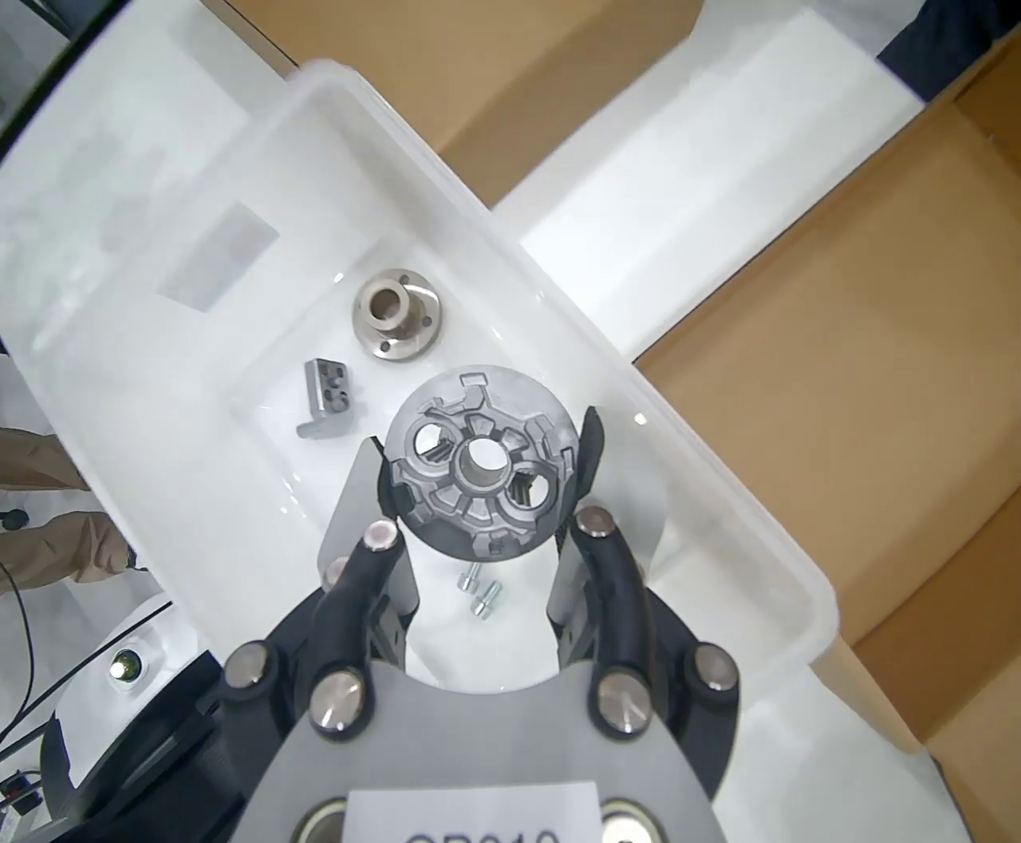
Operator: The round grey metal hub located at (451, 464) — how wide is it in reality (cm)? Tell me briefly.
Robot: 5.2 centimetres or so.
